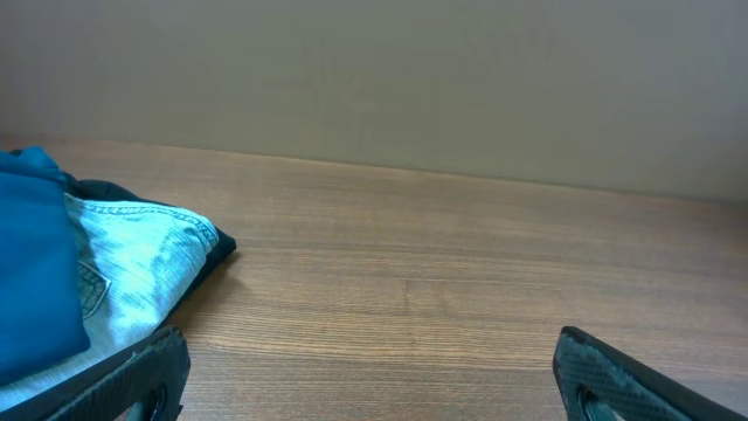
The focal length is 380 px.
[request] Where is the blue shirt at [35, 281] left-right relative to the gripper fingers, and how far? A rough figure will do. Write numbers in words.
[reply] left by eight inches
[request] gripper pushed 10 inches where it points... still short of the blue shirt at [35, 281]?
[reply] no
